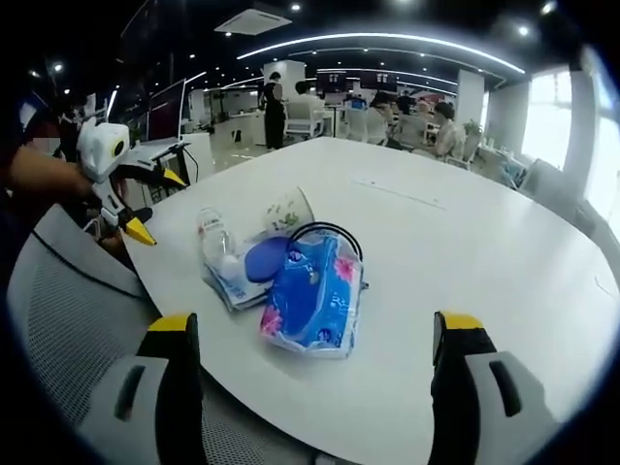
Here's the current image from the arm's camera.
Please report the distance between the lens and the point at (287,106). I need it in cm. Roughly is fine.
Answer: 257 centimeters
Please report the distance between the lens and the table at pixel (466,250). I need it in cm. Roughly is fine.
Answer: 34 centimeters
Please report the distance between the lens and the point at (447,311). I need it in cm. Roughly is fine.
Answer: 23 centimeters
